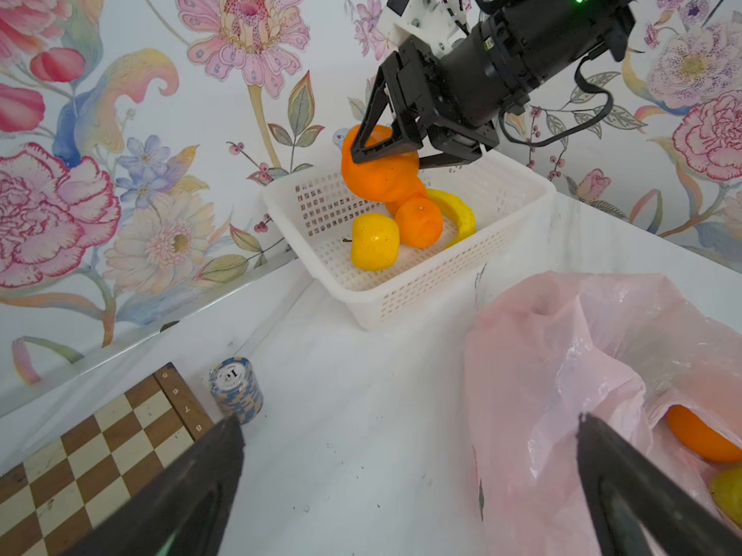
Operator: Where should a robot be, left or right of the chessboard at x=56, y=476, to push it away from the side edge of the picture it's nearest?
(a) right
(b) left
Robot: b
Operator: Relative to the bag at x=563, y=349, is the camera's pointing error a rightward one?
(a) yes
(b) no
Robot: b
Operator: Compared with the left side of the image, does the right side show less or more of the chessboard at x=56, y=476?
(a) less
(b) more
Robot: a
Operator: Pushing the bag at x=563, y=349 leftward: does that bring it nearer the image centre?
(a) yes
(b) no
Robot: a
